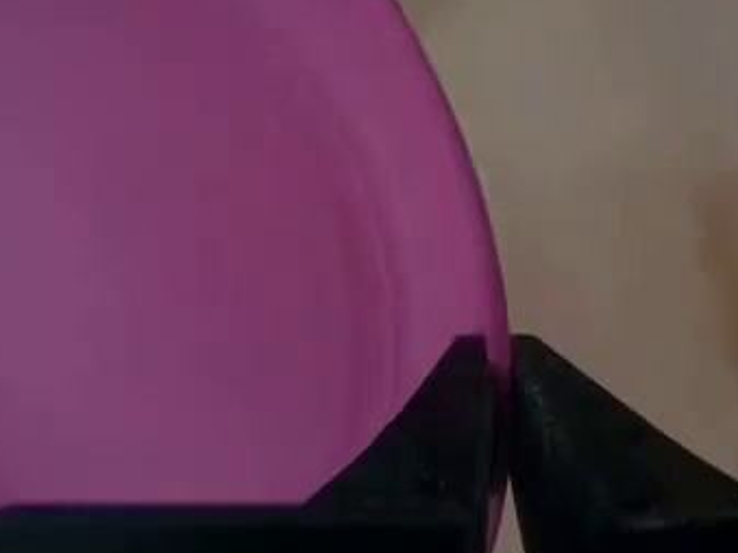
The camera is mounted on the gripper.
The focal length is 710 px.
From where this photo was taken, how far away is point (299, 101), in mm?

133

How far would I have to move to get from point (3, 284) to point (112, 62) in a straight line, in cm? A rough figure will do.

6

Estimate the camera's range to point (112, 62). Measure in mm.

150

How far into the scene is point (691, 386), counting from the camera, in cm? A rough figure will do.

23

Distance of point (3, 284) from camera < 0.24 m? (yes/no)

Yes

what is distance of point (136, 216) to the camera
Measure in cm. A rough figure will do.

16

